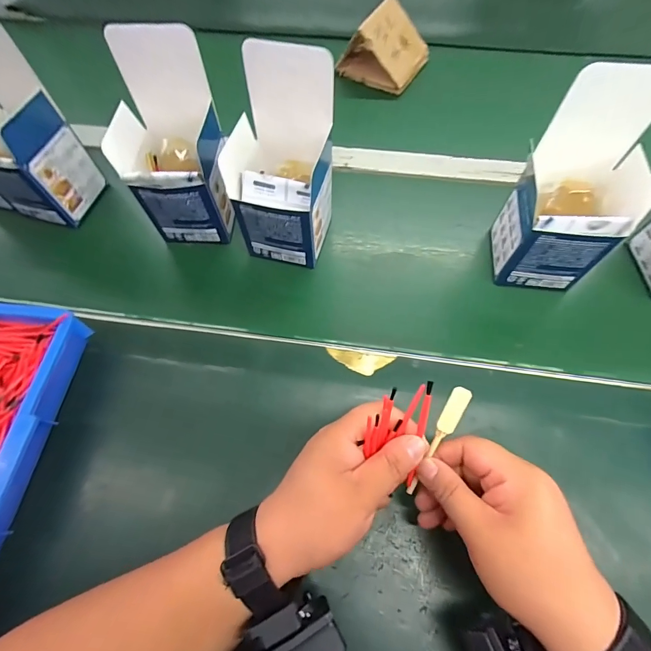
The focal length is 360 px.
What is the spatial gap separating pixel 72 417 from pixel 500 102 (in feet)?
2.31

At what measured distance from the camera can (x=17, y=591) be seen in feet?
0.98

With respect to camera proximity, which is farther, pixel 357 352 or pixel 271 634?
pixel 357 352

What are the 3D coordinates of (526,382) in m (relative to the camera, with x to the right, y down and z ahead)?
(0.194, 0.055, 0.350)

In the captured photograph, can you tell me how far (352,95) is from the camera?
0.57 meters

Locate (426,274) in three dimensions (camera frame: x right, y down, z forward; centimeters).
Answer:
(12.2, -6.1, 43.7)

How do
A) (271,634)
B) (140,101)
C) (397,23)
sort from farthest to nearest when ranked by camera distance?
(397,23), (140,101), (271,634)

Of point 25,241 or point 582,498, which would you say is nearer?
point 582,498

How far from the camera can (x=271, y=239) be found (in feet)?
1.29

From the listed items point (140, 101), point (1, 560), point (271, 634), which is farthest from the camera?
point (140, 101)

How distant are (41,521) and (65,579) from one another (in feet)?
0.20

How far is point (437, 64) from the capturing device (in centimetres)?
56.0

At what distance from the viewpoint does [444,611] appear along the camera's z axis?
28.0 cm

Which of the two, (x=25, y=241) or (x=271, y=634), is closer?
(x=271, y=634)

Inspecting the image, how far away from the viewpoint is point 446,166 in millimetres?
485

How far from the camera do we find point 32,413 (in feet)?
0.98

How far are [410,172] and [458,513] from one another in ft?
1.35

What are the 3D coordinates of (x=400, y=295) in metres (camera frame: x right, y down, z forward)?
(0.094, -0.037, 0.454)

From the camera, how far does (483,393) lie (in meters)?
0.35

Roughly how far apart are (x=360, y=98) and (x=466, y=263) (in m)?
0.34

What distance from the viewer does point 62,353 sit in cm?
33.2

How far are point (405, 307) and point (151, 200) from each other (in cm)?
31.5

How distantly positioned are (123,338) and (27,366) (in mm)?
82
